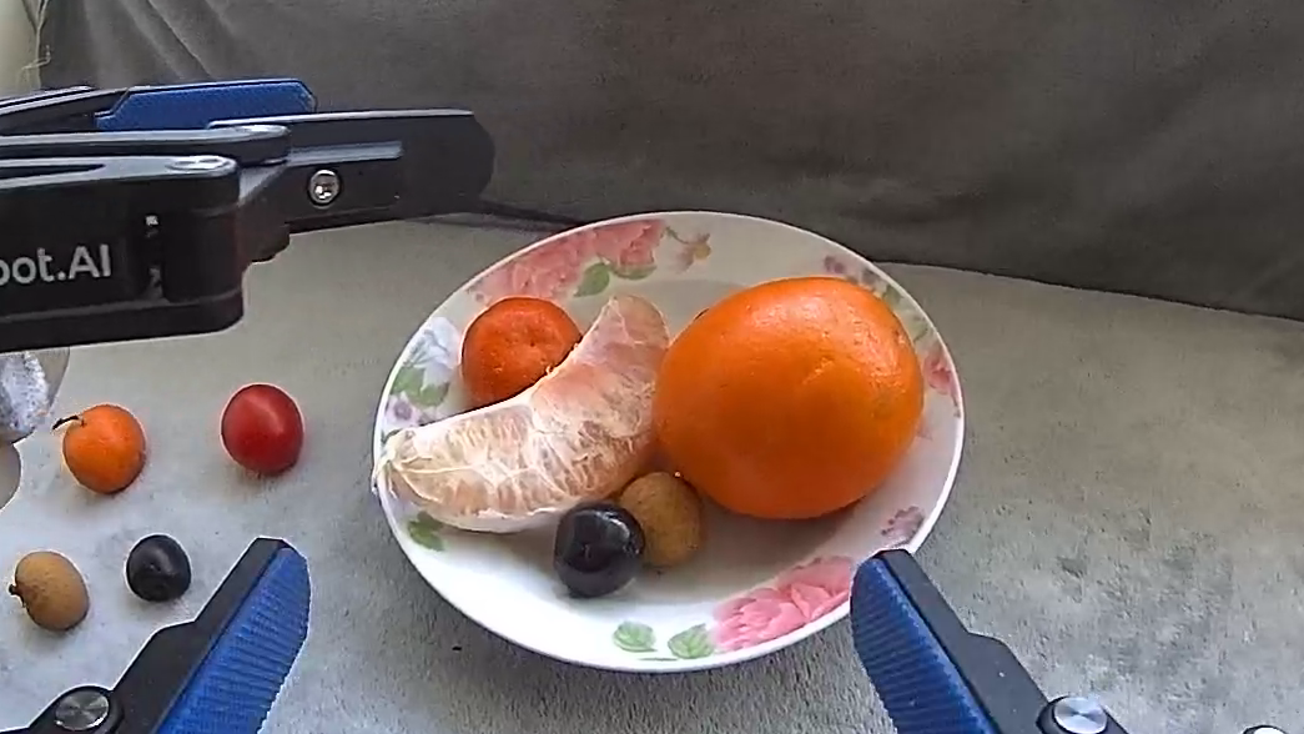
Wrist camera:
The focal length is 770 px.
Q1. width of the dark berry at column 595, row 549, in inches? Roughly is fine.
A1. It measures about 1 in.

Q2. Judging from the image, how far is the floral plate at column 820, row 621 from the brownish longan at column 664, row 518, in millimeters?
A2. My estimate is 53 mm.

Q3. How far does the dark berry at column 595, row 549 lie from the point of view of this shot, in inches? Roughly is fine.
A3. Roughly 7 in.

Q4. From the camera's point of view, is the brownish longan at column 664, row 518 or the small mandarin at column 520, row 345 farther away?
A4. It's the small mandarin.

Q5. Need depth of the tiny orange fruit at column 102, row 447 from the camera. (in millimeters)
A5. Around 262 mm.

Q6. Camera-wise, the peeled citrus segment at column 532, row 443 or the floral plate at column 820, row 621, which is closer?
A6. The closer one is the floral plate.

